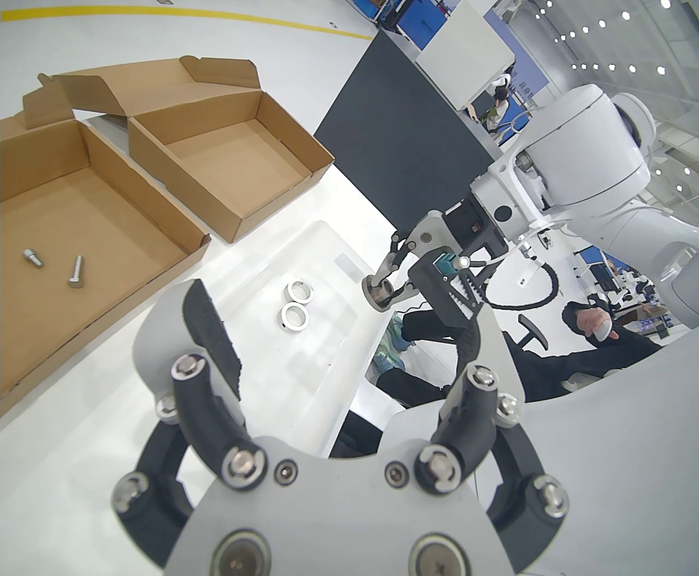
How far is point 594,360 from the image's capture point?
841 millimetres

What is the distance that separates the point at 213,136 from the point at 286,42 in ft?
9.432

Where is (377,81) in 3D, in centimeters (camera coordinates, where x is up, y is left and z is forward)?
(79.6, -13.9, 95.4)

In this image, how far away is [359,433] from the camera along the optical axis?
831 millimetres

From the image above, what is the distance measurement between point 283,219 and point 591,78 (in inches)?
321.47

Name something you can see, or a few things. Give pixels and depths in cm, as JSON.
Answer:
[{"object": "label", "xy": [349, 265], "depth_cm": 46.3}, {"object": "bushing", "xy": [378, 292], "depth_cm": 34.1}]

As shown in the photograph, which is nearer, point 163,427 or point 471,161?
point 163,427

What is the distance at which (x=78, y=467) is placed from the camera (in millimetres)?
229

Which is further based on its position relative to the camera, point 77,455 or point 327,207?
point 327,207

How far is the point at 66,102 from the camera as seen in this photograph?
298 mm

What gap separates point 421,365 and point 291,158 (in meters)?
1.402

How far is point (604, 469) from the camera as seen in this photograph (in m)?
0.234

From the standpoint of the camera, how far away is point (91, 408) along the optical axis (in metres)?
0.253

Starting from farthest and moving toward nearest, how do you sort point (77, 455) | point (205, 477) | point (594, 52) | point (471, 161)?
point (594, 52), point (471, 161), point (205, 477), point (77, 455)

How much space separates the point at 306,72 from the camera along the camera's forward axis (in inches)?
95.58

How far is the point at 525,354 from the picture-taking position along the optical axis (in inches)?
42.88

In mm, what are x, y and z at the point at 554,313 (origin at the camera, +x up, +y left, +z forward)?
(-333, -3189, 3769)

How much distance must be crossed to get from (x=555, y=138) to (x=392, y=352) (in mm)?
1302
